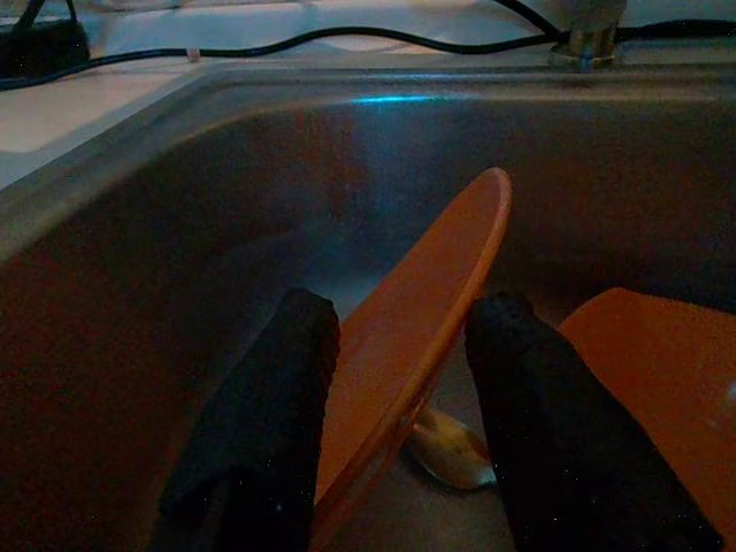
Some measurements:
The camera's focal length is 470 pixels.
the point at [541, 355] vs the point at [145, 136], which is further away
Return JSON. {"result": "point at [145, 136]"}
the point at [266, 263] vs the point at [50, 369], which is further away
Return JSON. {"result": "point at [266, 263]"}
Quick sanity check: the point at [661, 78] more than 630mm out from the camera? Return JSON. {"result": false}
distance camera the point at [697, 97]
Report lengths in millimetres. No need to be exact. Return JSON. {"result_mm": 246}
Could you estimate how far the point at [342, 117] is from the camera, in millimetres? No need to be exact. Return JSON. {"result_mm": 294}
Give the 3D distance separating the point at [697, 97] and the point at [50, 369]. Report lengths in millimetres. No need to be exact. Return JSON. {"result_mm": 338}
